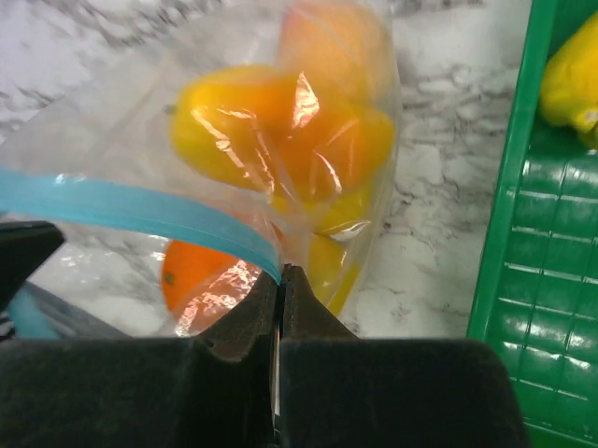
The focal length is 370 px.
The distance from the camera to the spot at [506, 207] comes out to 206 millimeters.
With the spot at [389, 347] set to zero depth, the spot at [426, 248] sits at 252 millimeters.
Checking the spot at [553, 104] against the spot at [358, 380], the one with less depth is the spot at [358, 380].
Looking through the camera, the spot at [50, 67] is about 402 millimeters away.
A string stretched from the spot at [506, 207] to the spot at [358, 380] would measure 209 millimeters.
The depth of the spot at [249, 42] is 316 millimeters.
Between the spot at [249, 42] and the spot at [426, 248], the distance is 229 millimeters.
